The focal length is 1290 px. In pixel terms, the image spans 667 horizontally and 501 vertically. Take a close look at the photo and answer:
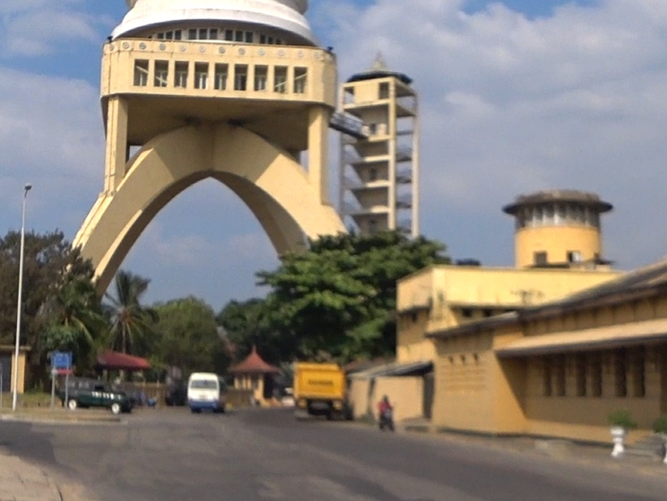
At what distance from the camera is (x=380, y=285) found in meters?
62.4

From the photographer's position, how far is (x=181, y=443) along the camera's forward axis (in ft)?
93.8

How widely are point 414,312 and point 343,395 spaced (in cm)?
729

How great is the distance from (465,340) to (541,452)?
37.9ft

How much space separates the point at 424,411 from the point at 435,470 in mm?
28036

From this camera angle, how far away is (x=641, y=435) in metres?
29.7

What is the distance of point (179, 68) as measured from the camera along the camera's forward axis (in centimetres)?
6891

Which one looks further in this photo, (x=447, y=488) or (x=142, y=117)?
(x=142, y=117)

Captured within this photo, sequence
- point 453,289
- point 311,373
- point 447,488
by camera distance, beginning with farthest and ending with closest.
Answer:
point 311,373 > point 453,289 > point 447,488

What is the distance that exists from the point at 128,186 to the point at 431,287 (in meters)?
28.1

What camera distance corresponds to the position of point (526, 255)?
214ft

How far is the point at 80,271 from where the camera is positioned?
62.5 meters

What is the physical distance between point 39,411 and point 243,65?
2863 cm

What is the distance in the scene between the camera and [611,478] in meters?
21.7

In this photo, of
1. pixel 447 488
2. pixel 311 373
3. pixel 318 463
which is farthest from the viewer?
pixel 311 373

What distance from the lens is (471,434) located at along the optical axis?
40.0 m

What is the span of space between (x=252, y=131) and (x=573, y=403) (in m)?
46.4

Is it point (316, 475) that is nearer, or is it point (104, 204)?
point (316, 475)

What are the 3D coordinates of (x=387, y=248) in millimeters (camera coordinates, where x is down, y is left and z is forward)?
(-122, -2630, 63664)

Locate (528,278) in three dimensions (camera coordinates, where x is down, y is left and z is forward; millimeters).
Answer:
(982, -6831, 46010)

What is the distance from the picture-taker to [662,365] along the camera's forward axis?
96.0 ft

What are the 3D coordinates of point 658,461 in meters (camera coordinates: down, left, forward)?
(4.15, -6.37, 26.00)

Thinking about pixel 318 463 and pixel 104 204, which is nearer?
pixel 318 463
